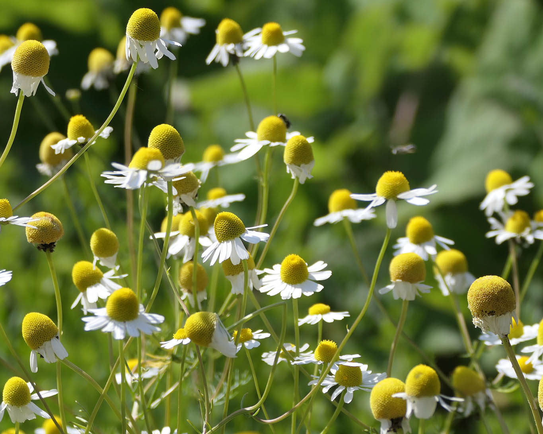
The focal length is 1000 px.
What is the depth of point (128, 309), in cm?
19.0
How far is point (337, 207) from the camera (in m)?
0.280
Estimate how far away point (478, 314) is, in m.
0.191
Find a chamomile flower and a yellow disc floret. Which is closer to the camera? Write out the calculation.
Chamomile flower: pixel (393, 193), depth: about 23.1 cm
Yellow disc floret: pixel (490, 297), depth: about 18.9 cm
Depths: 18.9 < 23.1
Closer: yellow disc floret
